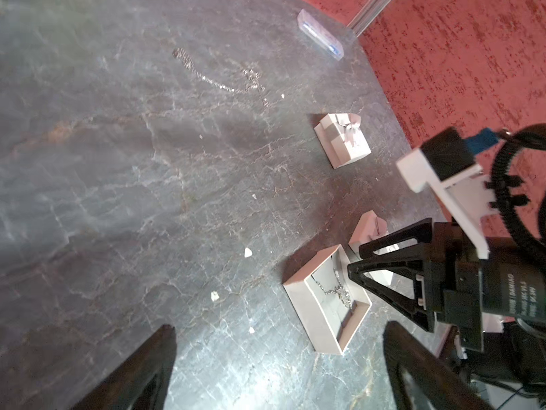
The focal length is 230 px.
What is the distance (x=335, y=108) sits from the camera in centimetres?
44.2

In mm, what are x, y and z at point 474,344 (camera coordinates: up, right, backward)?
(-93, 143, -160)

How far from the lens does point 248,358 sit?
192mm

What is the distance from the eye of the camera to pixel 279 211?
0.269 meters

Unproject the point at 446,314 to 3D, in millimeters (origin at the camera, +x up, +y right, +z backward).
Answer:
(-76, 129, -168)

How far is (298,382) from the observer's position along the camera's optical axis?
8.25 inches

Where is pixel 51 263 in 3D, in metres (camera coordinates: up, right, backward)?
(-0.033, -0.136, -0.146)

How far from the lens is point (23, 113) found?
16.3cm

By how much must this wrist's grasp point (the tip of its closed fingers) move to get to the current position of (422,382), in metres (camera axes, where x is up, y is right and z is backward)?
(0.000, 0.042, 0.027)

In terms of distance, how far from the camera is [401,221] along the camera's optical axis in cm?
44.1

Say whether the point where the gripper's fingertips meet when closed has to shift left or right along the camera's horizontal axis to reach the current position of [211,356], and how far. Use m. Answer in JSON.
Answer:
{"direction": "left", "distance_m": 0.049}

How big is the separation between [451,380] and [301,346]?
0.598ft

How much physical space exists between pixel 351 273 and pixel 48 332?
0.231 metres

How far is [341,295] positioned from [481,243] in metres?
0.142

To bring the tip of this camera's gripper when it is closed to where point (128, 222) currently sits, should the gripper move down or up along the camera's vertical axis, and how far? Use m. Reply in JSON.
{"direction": "up", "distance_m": 0.037}

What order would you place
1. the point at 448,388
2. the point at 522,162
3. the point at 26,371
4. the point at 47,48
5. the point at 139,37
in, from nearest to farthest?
the point at 448,388 < the point at 26,371 < the point at 47,48 < the point at 139,37 < the point at 522,162

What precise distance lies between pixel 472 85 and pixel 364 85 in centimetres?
25.7

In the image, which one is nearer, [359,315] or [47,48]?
[47,48]

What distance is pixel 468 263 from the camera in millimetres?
158

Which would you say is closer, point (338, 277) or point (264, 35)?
point (338, 277)

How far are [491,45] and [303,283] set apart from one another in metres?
0.694

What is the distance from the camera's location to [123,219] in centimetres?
17.5

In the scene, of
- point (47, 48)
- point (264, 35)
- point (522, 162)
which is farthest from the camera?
point (522, 162)

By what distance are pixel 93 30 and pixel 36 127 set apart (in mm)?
110

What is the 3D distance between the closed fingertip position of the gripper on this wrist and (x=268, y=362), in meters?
0.131

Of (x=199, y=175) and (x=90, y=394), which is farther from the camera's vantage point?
(x=199, y=175)

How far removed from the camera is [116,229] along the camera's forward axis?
0.171 metres
